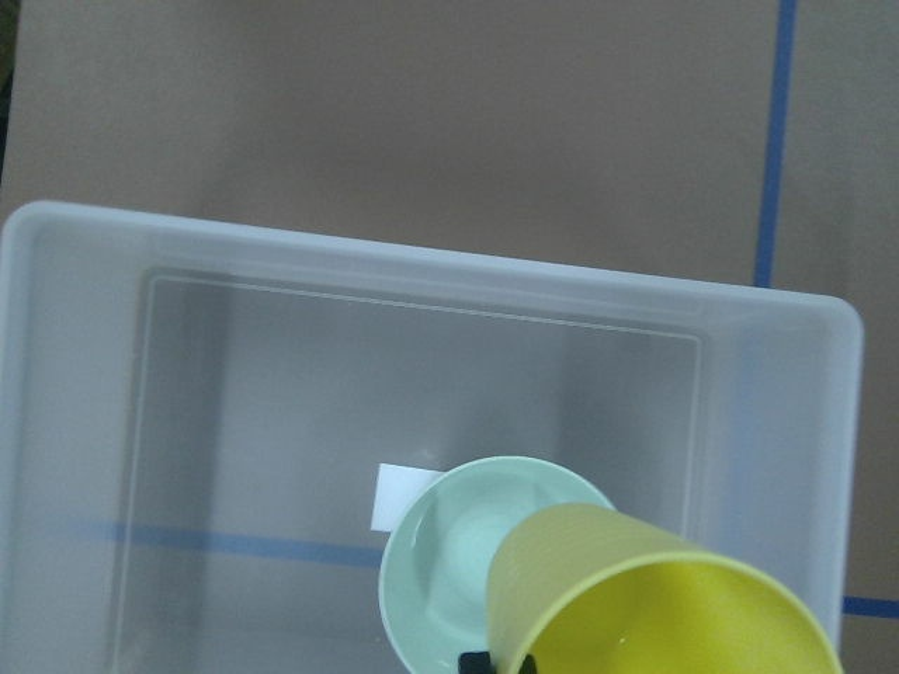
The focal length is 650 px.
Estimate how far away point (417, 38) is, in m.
0.341
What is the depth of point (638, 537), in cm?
18.4
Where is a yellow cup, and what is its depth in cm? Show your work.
Pixel: (712, 621)
Edges: (488, 589), (785, 589)
Span in pixels = 785 - 488 = 297 px
Real span ≈ 8.3 cm
Distance = focal length · real span / span in pixels = 650 · 8.3 / 297 = 18.2 cm
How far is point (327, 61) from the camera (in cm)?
33.6
